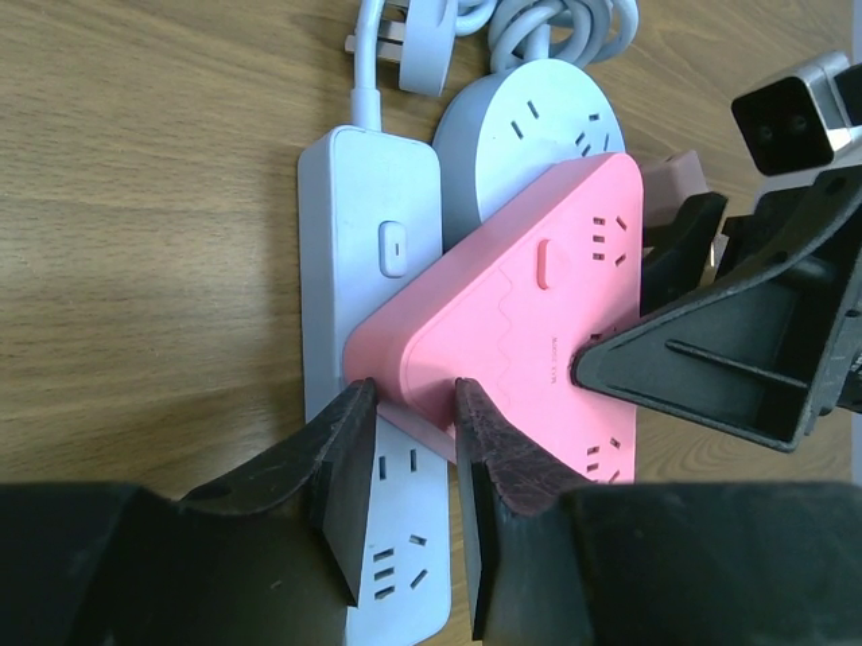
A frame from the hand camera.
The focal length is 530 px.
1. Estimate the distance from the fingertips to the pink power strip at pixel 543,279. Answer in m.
0.060 m
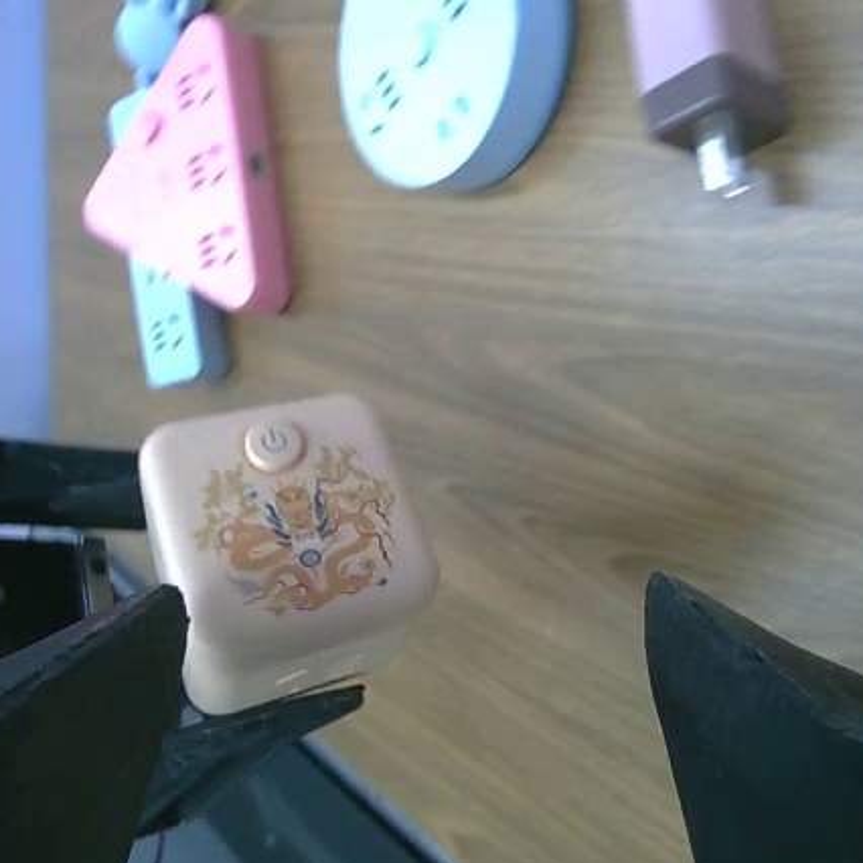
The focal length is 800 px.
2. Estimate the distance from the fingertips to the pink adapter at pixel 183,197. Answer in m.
0.348 m
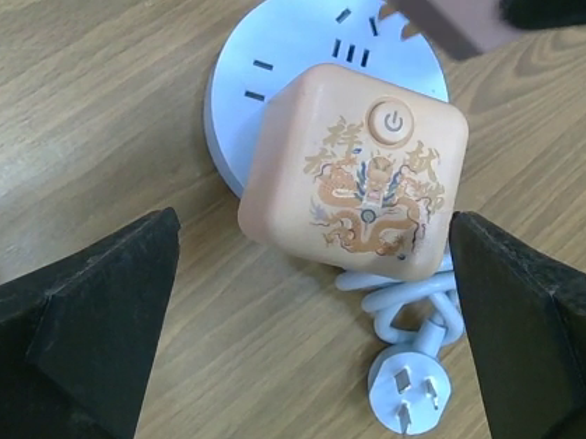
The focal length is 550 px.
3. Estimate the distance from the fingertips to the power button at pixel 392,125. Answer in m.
0.036 m
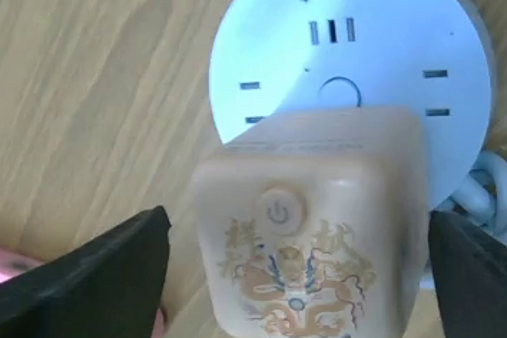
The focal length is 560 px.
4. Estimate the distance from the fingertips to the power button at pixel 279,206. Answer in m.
0.010 m
